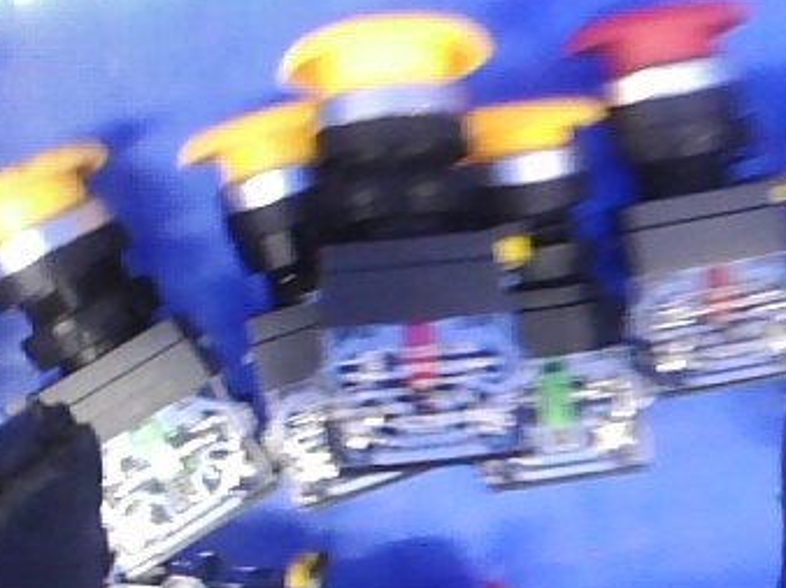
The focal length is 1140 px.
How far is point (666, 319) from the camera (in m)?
0.222
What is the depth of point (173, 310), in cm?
24.3
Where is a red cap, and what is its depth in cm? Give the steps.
Pixel: (633, 40)
Opposite edges: (571, 54), (744, 18)
Span in the image = √((744 − 571)² + (54 − 18)²) = 177 px
Physical span ≈ 3.5 cm
Distance = focal length × physical span / span in the image = 1140 × 3.5 / 177 = 22.5 cm
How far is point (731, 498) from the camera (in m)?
0.247
